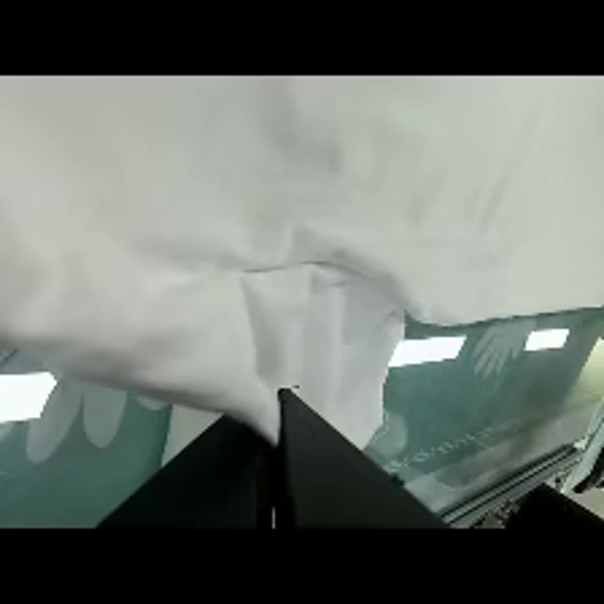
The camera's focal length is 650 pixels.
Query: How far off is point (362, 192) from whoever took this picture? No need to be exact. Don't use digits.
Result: Twenty-four centimetres
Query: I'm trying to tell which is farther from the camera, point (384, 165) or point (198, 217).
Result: Point (384, 165)
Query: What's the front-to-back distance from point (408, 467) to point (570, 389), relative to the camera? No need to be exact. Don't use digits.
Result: Twenty-one centimetres
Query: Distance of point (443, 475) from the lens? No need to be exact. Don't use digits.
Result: Forty-five centimetres
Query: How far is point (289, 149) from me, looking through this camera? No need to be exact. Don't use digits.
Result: Twenty centimetres
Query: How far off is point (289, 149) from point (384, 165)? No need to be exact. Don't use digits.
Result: Five centimetres
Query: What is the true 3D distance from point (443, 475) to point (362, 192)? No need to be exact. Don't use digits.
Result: Twenty-seven centimetres
